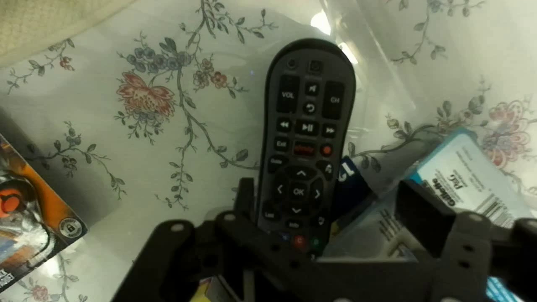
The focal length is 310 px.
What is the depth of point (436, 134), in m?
0.202
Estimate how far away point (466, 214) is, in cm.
11.8
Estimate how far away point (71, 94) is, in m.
0.205
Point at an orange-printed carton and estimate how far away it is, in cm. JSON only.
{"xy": [34, 222], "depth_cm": 20.0}
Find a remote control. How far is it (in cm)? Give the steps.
Pixel: (304, 138)
Endpoints: (263, 138), (341, 153)
Apparent size = sqrt((341 - 263)^2 + (153 - 138)^2) = 79 px
Physical size: about 4.6 cm
Depth = focal length * physical size / apparent size = 310 * 4.6 / 79 = 18.1 cm
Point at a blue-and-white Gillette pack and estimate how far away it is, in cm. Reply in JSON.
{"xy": [470, 176], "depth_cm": 17.3}
